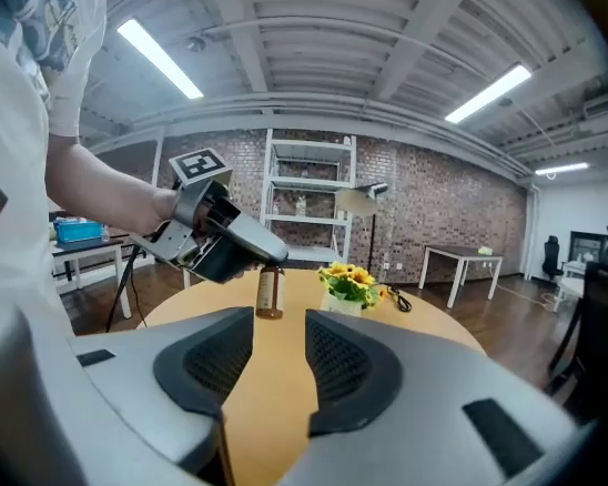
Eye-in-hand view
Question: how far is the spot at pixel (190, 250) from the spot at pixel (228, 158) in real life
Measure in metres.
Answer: 2.74 metres

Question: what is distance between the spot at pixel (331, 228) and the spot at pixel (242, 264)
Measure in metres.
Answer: 2.34 metres

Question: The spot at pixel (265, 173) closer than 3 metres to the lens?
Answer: yes

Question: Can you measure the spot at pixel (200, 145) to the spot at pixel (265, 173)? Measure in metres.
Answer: 1.67 metres

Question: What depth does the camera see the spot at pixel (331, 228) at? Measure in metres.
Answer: 2.48 metres

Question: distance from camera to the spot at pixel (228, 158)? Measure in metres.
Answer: 2.28 metres

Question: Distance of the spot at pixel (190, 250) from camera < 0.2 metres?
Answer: yes

